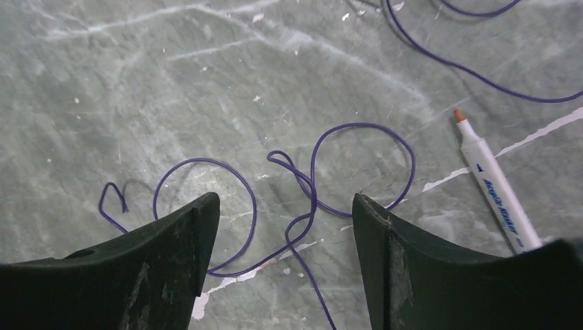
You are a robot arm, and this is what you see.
The marker at <513, 218>, left or right of the fingertips, and how much? In m, please. Roughly is fine.
Estimate: 0.12m right.
How far away does the marker at <513, 218> sit from the point where this was shot? In m, please. Roughly is fine.
Depth: 0.16m.
